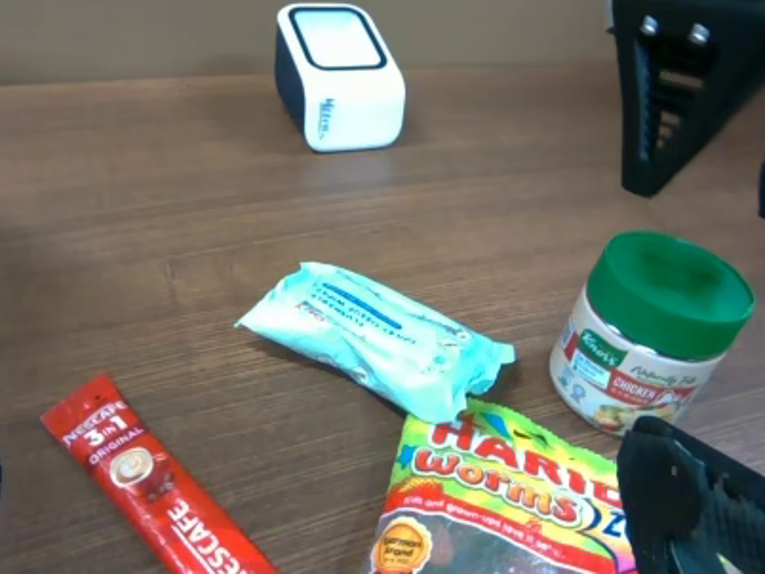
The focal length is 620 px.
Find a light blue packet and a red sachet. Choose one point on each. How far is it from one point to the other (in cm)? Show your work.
Light blue packet: at (333, 316), depth ≈ 32.3 cm
Red sachet: at (185, 525), depth ≈ 24.1 cm
Gap across the image ≈ 9.3 cm
Depth gap = 32.3 − 24.1 = 8.2 cm
Total distance = √(gap across the image² + depth gap²) = √(9.3² + 8.2²) = 12.4 cm
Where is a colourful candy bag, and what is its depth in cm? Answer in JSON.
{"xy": [501, 498], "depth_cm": 24.4}
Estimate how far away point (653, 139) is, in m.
0.24
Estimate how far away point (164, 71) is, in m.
0.61
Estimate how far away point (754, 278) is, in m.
0.43
